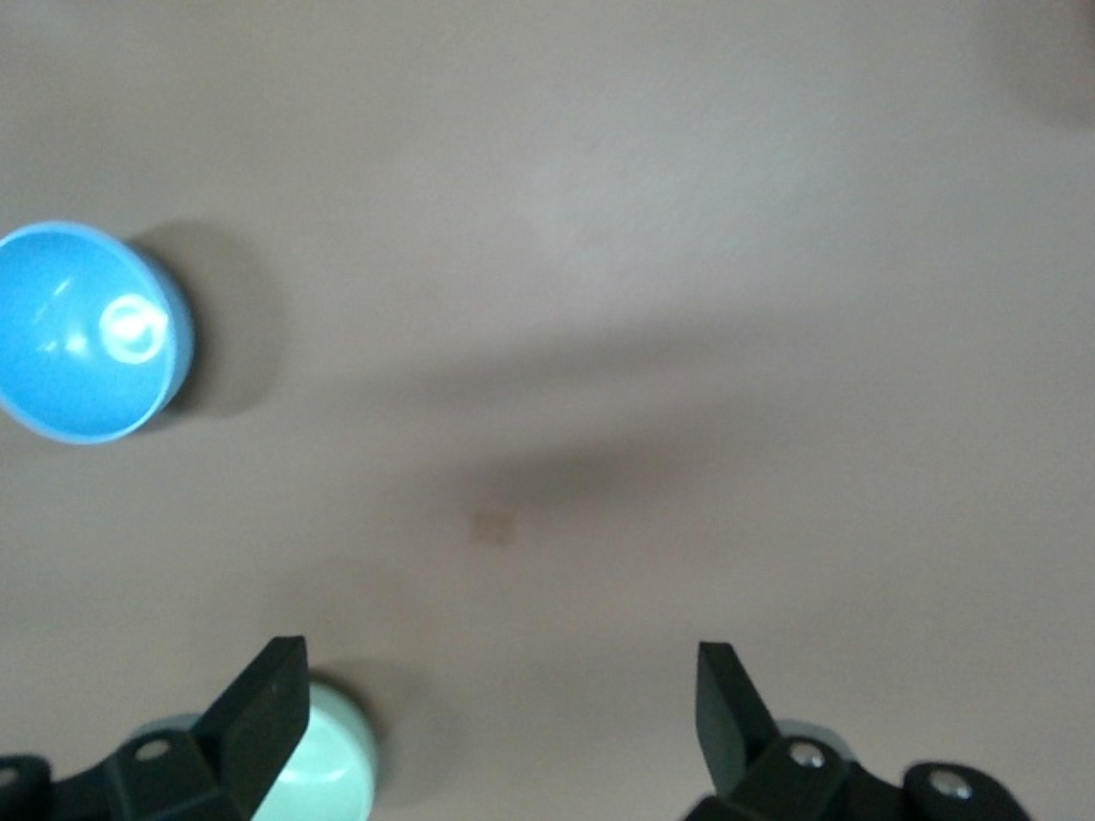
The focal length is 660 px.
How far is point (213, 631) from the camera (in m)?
0.51
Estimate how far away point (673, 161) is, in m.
0.41
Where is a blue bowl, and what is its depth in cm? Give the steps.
Location: (96, 325)
Edge pixels: (96, 230), (96, 442)
Size in pixels = 442 - 230 = 212 px
Physical size ~ 13.1 cm
Depth = focal length * physical size / size in pixels = 660 * 13.1 / 212 = 40.8 cm
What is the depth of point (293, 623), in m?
0.50
